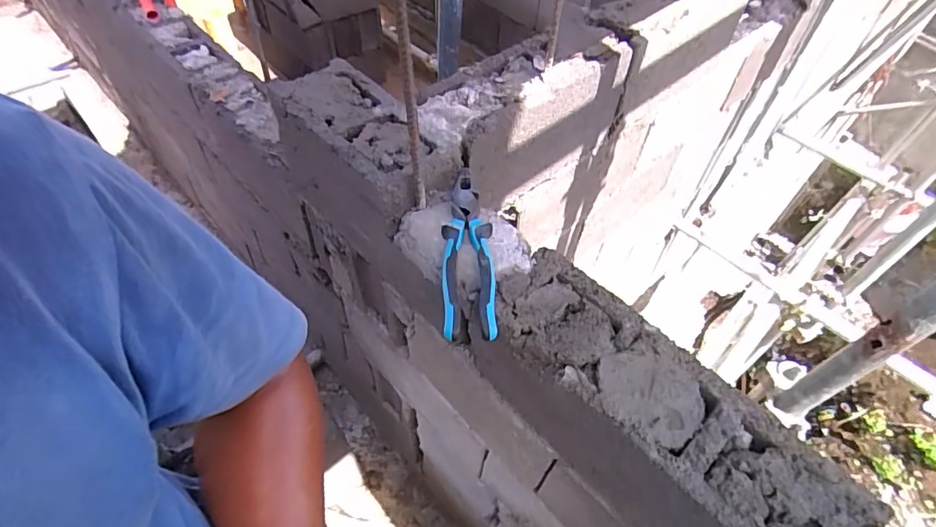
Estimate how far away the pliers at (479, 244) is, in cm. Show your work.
Edge pixels: (455, 181), (458, 330)
Real size parallel to the image plane ~ 16.6 cm
Size in pixels = sqrt((458 - 455)**2 + (330 - 181)**2) = 149 px
Focal length ~ 500 px
Distance from the camera = focal length * real size / size in pixels = 500 * 16.6 / 149 = 55.7 cm
